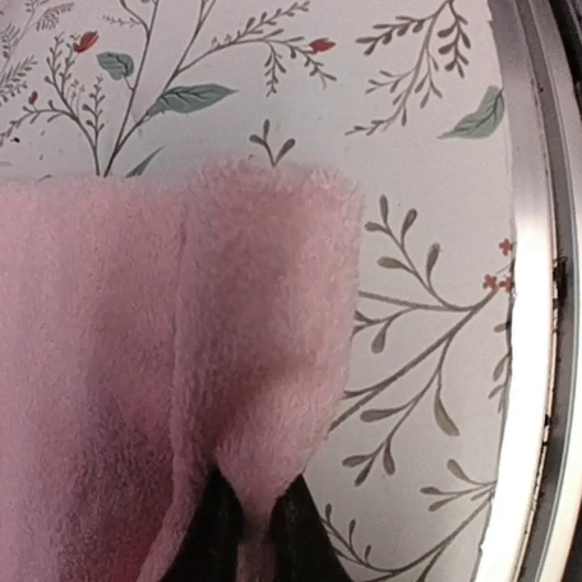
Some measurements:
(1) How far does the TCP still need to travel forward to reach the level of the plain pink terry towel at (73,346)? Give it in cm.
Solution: Approx. 3.1 centimetres
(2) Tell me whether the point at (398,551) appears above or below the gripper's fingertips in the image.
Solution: Below
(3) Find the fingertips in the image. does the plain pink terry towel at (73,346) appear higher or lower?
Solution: Higher
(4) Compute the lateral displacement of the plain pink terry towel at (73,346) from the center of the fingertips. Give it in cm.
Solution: Left: 5.2 centimetres
